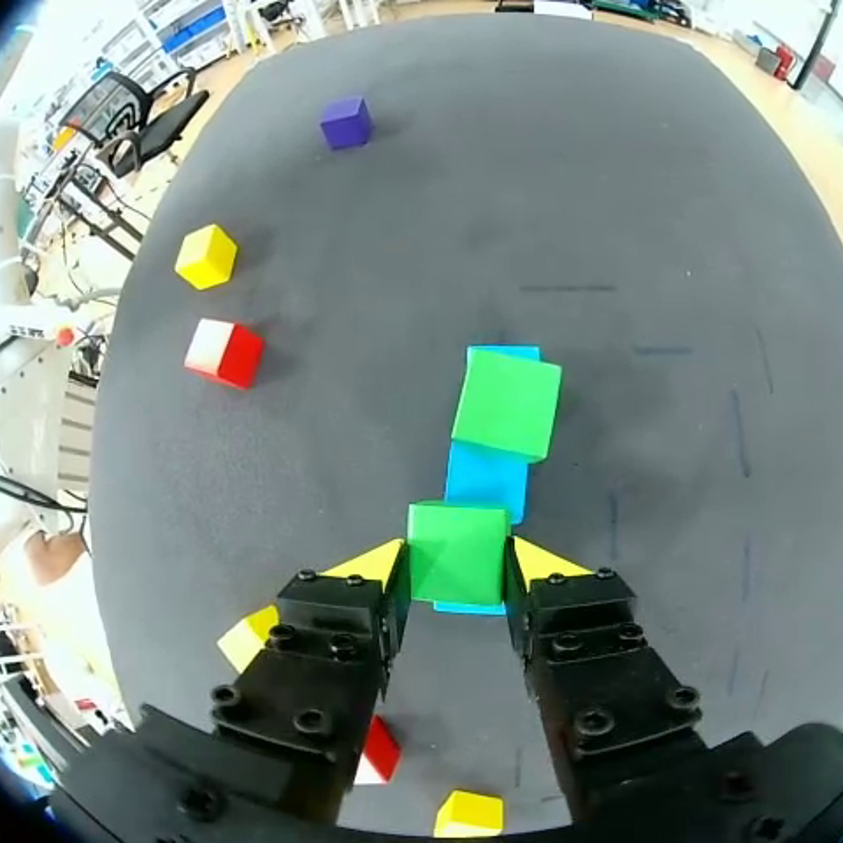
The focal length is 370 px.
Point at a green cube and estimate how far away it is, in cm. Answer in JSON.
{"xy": [511, 394], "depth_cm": 11.4}
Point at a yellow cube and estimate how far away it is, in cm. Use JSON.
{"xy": [206, 255], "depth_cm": 17.4}
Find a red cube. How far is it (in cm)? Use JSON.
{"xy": [225, 352], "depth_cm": 15.7}
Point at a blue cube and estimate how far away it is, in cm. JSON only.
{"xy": [346, 123], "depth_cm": 19.8}
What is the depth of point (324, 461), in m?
0.17
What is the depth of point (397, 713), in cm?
14.1
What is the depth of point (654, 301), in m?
0.18
